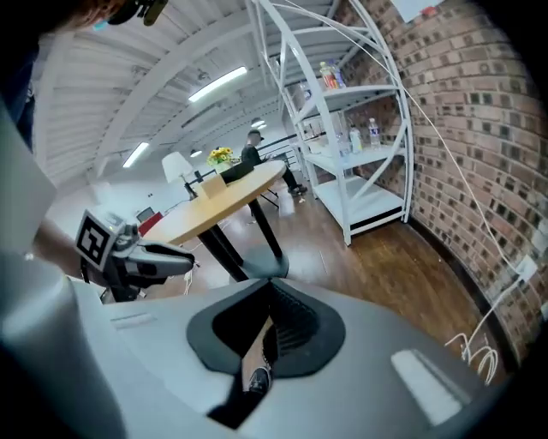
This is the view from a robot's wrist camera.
Looking through the camera, the spot at pixel (290, 195) is about eighty-one inches away.
Between the spot at pixel (193, 135) and the spot at pixel (372, 154), the more distant from the lens is the spot at pixel (193, 135).
Judging by eye, the spot at pixel (237, 177) is twenty-eight inches from the camera.
As for the spot at pixel (189, 265) and the spot at pixel (264, 247), the farther away is the spot at pixel (264, 247).
The camera sees the spot at pixel (351, 281) at a depth of twenty-six inches.
The real-world distance between the spot at pixel (351, 281) and the spot at pixel (237, 177) is approximately thirty-six inches.
